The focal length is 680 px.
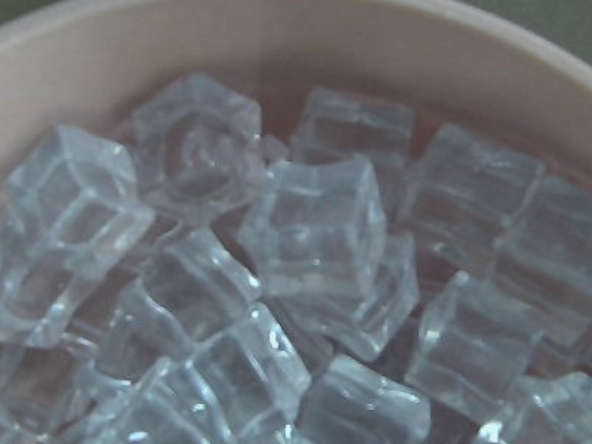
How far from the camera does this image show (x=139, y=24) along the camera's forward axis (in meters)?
0.12

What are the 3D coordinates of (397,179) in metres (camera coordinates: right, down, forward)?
(0.021, -0.009, 0.142)

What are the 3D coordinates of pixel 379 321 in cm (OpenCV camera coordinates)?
(1.8, 2.1, 14.3)

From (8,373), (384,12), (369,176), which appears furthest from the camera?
(8,373)

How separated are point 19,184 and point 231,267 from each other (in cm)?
4.7

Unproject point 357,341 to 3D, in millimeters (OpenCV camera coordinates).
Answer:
(13, 25, 144)

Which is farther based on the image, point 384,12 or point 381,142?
point 381,142

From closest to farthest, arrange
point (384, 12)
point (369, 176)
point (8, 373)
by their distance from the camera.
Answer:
point (384, 12)
point (369, 176)
point (8, 373)

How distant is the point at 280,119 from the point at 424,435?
0.244 feet

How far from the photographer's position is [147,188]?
0.478 feet

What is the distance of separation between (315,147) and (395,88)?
2.1 centimetres

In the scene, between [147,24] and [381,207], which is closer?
[147,24]

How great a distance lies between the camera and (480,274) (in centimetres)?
13.8

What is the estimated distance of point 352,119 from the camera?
5.63 inches

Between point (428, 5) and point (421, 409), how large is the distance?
0.08 m

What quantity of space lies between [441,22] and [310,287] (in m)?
0.06

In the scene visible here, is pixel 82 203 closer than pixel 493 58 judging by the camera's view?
No

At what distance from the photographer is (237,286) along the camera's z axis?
0.481 ft

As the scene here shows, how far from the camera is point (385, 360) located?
145 mm

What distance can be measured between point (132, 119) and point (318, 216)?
0.04 m

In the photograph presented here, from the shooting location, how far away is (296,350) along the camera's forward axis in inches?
5.74

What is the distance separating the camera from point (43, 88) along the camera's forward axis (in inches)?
5.02

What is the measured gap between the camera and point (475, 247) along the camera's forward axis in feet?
0.45
